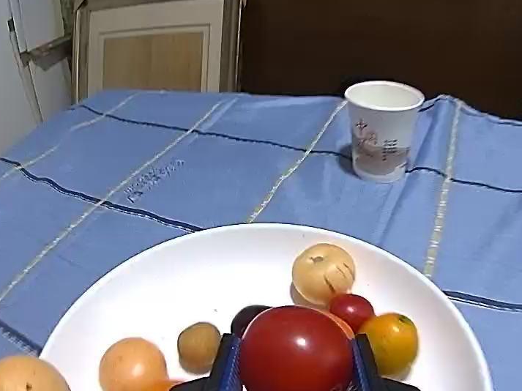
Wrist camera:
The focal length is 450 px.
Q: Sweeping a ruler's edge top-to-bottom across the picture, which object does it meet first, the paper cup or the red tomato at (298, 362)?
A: the paper cup
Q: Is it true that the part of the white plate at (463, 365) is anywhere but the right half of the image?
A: no
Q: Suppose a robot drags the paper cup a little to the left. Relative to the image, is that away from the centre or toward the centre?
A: toward the centre
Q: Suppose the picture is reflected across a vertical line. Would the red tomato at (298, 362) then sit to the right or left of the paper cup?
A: right
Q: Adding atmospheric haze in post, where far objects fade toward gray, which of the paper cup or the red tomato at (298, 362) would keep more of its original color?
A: the red tomato
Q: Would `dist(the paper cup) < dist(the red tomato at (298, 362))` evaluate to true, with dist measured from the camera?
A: no
